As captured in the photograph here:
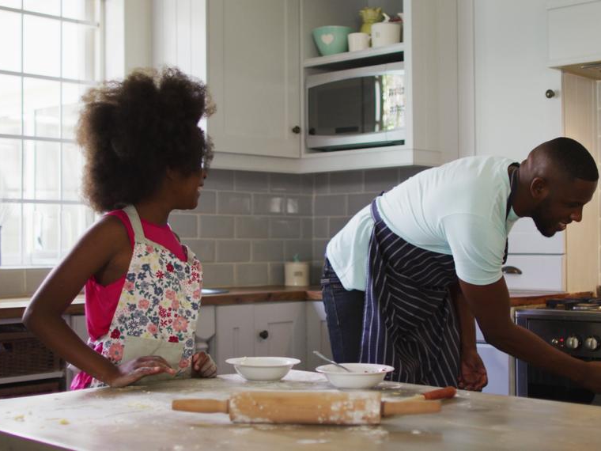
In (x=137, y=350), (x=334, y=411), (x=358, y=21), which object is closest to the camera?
(x=334, y=411)

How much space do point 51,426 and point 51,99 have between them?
8.52 feet

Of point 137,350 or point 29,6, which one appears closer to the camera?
point 137,350

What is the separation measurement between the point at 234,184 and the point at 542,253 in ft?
4.65

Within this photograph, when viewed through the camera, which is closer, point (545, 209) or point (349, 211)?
point (545, 209)

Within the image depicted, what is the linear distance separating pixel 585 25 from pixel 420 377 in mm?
1502

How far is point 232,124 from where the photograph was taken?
12.0 feet

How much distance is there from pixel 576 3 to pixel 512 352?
1.54 meters

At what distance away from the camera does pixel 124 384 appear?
169 cm

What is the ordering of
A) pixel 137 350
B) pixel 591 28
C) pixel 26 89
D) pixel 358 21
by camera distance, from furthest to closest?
pixel 358 21
pixel 26 89
pixel 591 28
pixel 137 350

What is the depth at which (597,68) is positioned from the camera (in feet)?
10.5

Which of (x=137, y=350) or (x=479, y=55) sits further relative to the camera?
(x=479, y=55)

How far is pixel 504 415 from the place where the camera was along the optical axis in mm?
1382

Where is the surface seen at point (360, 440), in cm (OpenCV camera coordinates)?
(8, 30, 123)

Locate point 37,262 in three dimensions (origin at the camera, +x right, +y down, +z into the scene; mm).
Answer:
(-1049, 147, 3609)

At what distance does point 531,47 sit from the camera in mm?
3358

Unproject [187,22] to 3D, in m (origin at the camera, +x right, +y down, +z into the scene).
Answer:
(-0.46, -0.83, 3.67)

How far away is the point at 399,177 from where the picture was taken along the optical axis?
3887 mm

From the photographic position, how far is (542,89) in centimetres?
331

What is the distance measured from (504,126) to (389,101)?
1.57 ft

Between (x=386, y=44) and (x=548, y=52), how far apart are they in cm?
73

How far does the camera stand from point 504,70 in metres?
3.44

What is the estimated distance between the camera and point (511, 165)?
2103mm
